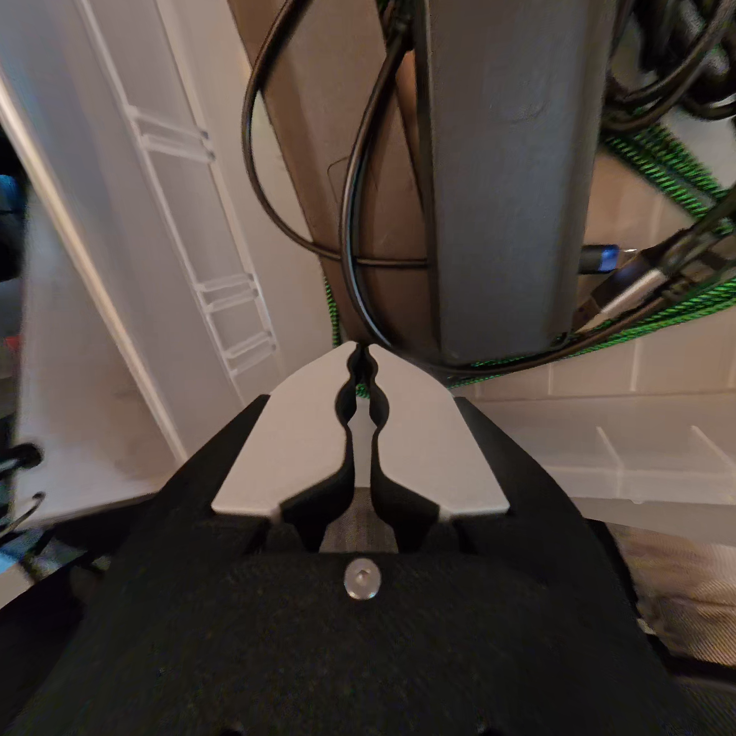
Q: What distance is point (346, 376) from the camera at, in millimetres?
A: 104 mm.
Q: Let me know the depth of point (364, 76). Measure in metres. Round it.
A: 0.10 m.
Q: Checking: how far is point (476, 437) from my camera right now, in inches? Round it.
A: 3 in.
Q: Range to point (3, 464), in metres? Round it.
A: 0.20 m.
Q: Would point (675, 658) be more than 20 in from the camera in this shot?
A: No.
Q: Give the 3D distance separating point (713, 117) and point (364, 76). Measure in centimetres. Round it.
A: 11 cm.
